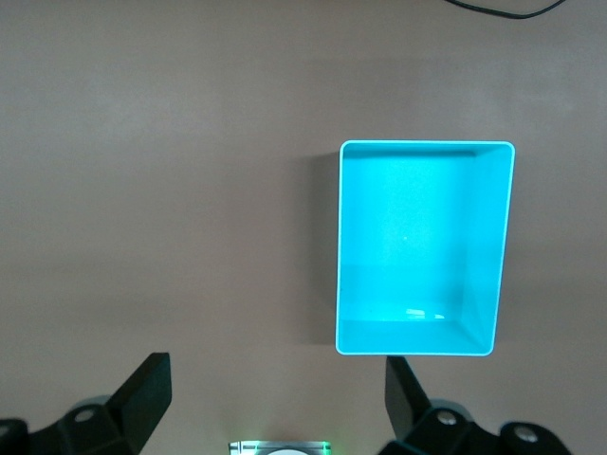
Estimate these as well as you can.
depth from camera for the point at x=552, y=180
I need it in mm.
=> Approx. 585 mm
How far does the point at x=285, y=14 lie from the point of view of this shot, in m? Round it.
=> Approx. 0.55 m
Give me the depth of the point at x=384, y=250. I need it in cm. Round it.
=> Approx. 61 cm
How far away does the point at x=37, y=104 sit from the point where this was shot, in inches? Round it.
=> Approx. 23 in
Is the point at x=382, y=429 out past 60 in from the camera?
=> Nope
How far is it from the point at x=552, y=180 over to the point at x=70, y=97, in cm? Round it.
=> Approx. 78 cm
